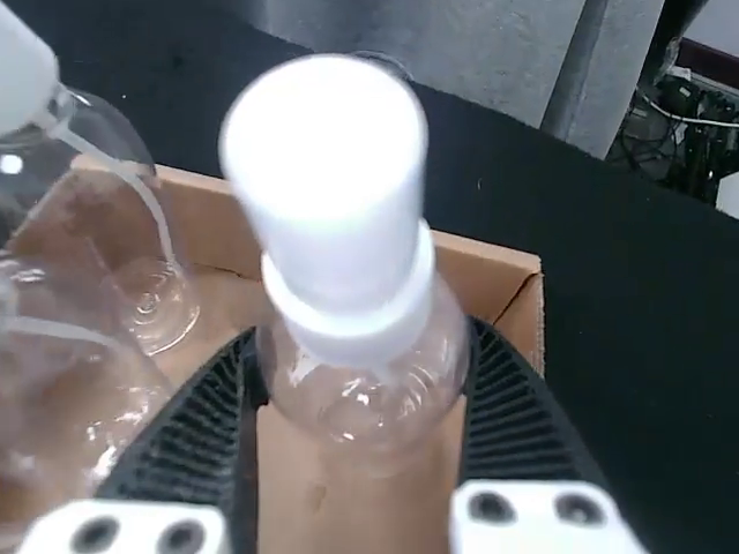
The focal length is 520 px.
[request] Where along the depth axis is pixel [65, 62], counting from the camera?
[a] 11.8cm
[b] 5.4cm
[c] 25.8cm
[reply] [c]
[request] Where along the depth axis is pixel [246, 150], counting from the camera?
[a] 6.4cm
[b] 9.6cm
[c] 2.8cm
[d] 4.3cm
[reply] [a]
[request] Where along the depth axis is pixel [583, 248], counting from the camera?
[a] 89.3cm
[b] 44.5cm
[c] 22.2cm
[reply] [c]
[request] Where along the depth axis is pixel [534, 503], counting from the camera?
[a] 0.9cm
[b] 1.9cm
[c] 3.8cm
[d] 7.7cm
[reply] [d]
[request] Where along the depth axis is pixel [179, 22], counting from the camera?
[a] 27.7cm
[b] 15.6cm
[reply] [a]
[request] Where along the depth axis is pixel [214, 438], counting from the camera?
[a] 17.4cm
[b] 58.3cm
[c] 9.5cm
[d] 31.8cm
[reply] [c]
